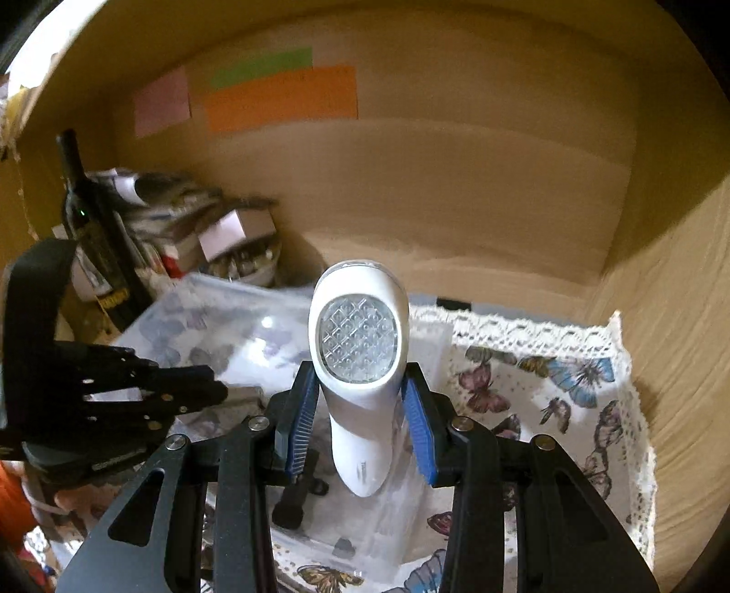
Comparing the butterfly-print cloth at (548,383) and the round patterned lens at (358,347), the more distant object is the butterfly-print cloth.
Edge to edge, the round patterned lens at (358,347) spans 28 mm.
